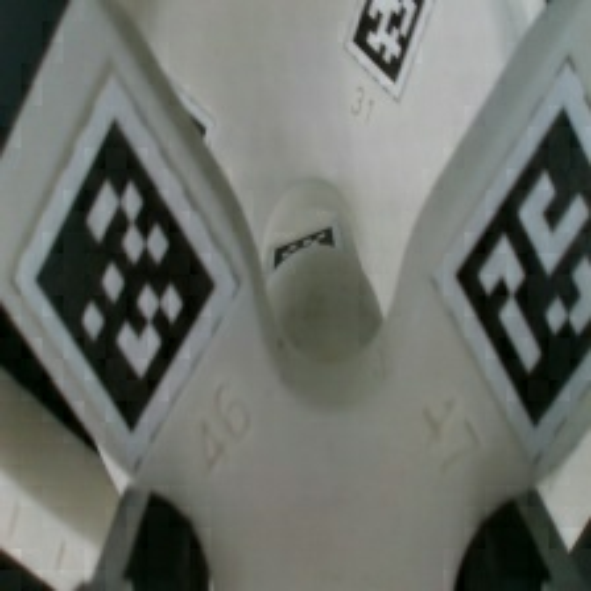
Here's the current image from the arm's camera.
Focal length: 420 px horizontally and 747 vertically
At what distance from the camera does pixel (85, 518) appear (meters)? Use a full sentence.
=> The z-distance from the camera to pixel (85, 518) is 0.187 metres.
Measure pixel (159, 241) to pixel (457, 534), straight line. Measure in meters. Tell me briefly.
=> Straight-line distance, pixel (159, 241) to pixel (457, 534): 0.056 metres.
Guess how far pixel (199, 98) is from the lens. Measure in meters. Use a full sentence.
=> Pixel (199, 98) sits 0.168 metres from the camera.
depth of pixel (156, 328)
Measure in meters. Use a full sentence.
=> The distance between the lens and pixel (156, 328) is 0.063 metres.
